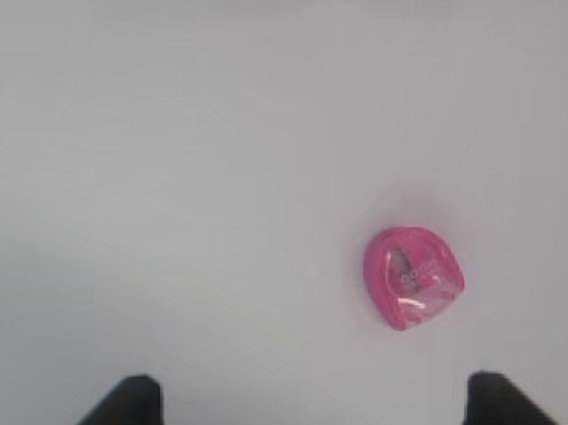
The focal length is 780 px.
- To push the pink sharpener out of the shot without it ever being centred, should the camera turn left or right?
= left
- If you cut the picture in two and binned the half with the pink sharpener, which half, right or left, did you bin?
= right
